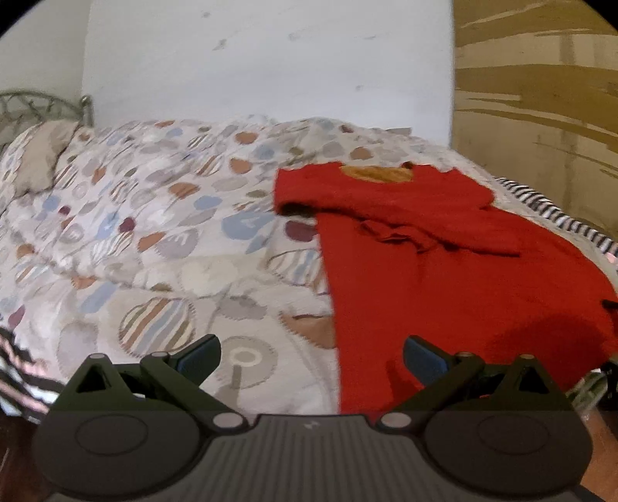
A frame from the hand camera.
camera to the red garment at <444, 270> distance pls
28.0 centimetres
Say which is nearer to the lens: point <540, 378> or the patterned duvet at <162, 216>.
point <540, 378>
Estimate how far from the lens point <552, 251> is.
29.8 centimetres
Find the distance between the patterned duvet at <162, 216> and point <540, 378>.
51.1 centimetres
